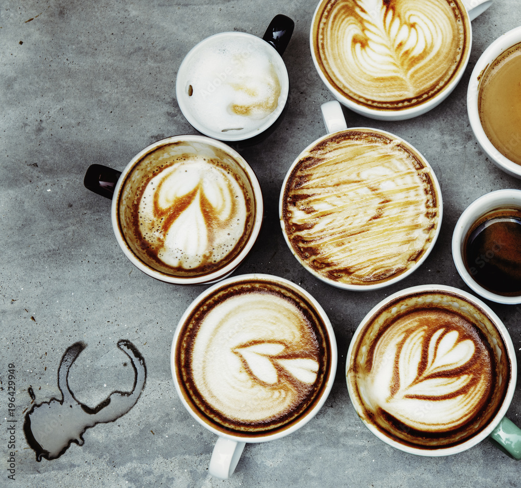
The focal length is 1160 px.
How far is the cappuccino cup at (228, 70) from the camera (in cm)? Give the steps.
Endpoints: (235, 31), (235, 141)
Real size ~ 7.3 cm
Size in pixels = 141 - 31 = 110 px
Depth = focal length * real size / size in pixels = 1160 * 7.3 / 110 = 77.0 cm
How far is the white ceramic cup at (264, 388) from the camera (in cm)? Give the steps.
Endpoints: (228, 278), (228, 477)
Real size ~ 12.5 cm
Size in pixels = 477 - 278 = 199 px
Depth = focal length * real size / size in pixels = 1160 * 12.5 / 199 = 72.9 cm
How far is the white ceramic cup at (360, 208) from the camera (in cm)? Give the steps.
Endpoints: (396, 135), (323, 281)
Real size ~ 10.4 cm
Size in pixels = sqrt((396 - 323)**2 + (281 - 135)**2) = 163 px
Depth = focal length * real size / size in pixels = 1160 * 10.4 / 163 = 74.0 cm
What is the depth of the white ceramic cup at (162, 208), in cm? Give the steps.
Endpoints: (85, 186), (260, 186)
Real size ~ 11.1 cm
Size in pixels = 260 - 85 = 175 px
Depth = focal length * real size / size in pixels = 1160 * 11.1 / 175 = 73.6 cm
